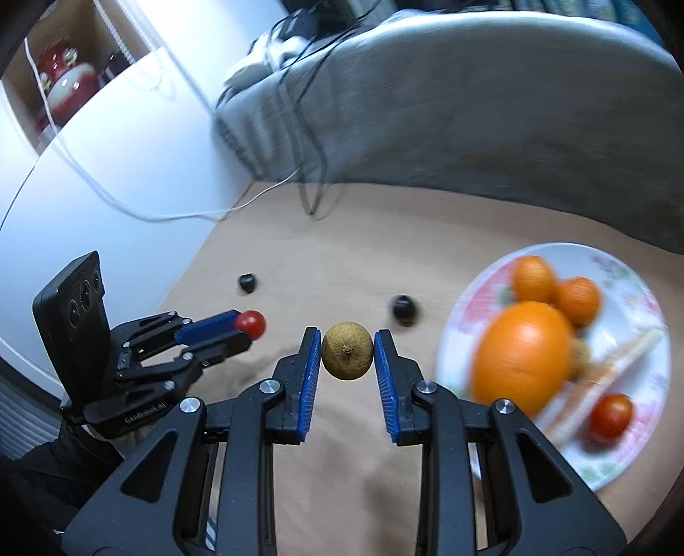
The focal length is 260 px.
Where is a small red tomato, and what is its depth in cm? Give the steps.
Position in the image: (250, 321)
Edge pixels: (239, 314), (264, 332)
Size in pixels = √((264 - 239)² + (332 - 314)²) = 31 px
Actual size ≈ 2.2 cm
Distance = focal length · actual size / size in pixels = 260 · 2.2 / 31 = 18.5 cm
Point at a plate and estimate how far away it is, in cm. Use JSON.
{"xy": [492, 292], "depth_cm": 16.9}
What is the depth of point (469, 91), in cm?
16.3
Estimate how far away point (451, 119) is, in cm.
19.8
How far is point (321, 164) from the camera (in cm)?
36.9
